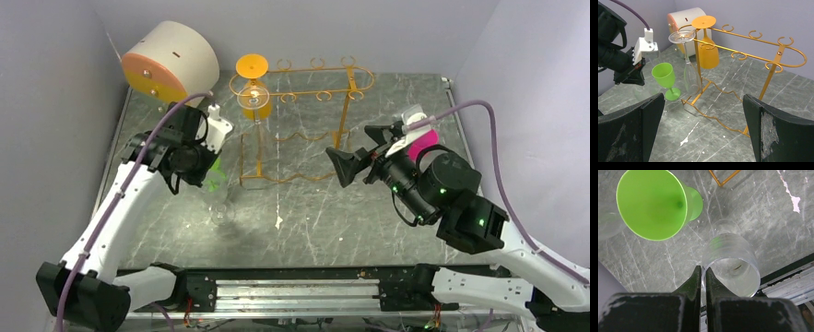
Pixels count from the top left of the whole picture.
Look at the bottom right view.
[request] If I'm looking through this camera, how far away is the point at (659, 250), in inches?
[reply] The camera is 13.8 in from the point at (659, 250).
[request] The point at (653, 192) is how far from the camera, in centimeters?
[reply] About 19.6 cm from the camera.
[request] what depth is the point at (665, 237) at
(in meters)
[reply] That's 0.162 m.
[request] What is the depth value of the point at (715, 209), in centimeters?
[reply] Roughly 29.9 cm from the viewpoint.
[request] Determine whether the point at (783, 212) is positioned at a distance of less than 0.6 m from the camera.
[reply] Yes
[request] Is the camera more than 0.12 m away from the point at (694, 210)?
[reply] Yes
